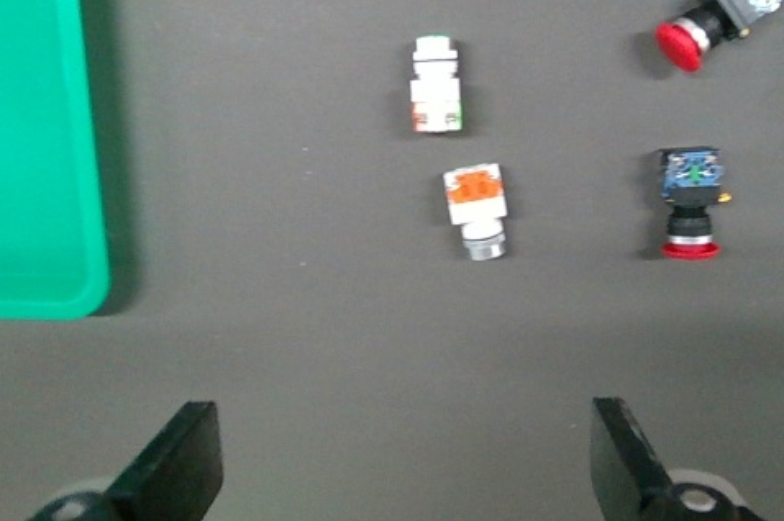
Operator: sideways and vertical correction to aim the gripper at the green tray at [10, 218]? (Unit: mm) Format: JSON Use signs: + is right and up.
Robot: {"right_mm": -318, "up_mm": 22}
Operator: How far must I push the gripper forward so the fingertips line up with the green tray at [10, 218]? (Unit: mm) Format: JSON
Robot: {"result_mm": 311}
